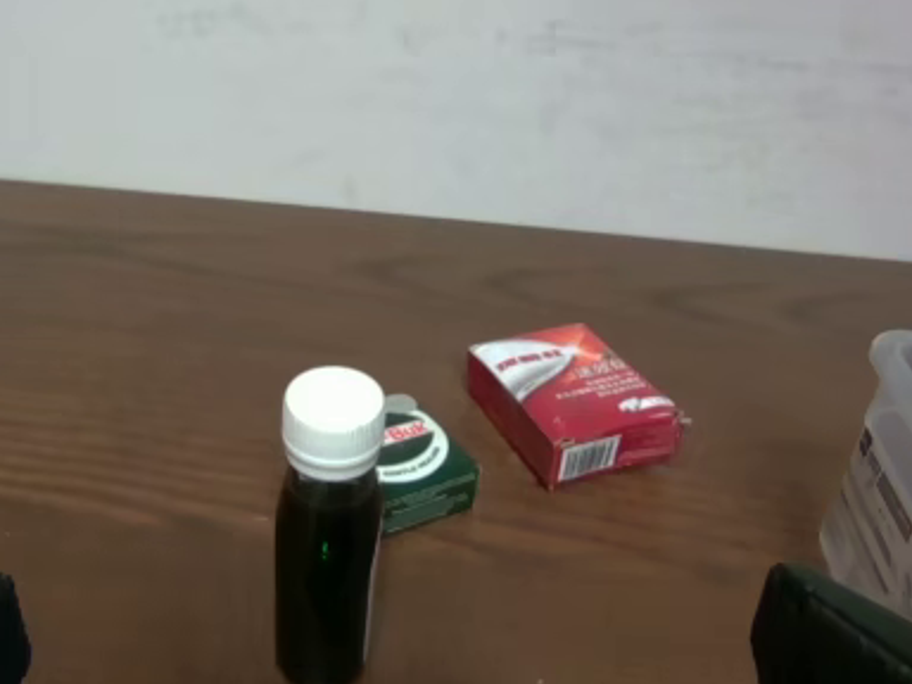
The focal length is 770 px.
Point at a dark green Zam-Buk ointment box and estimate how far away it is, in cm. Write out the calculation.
Location: (426, 466)
Edges: (423, 410), (432, 519)
Size in pixels = √((432 - 423)² + (519 - 410)²) = 109 px
Actual size ≈ 4.8 cm
Depth = focal length · actual size / size in pixels = 770 · 4.8 / 109 = 33.9 cm
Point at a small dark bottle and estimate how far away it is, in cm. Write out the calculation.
Location: (331, 407)
Edges: (276, 529), (378, 531)
Size in pixels = √((378 - 276)² + (531 - 529)²) = 102 px
Actual size ≈ 3.0 cm
Depth = focal length · actual size / size in pixels = 770 · 3.0 / 102 = 22.6 cm
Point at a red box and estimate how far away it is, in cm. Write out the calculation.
Location: (590, 423)
Edges: (494, 422), (648, 382)
Size in pixels = √((648 - 494)² + (422 - 382)²) = 159 px
Actual size ≈ 7.6 cm
Depth = focal length · actual size / size in pixels = 770 · 7.6 / 159 = 36.8 cm
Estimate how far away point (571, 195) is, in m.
0.592
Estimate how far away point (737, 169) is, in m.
0.571
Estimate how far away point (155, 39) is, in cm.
55.7
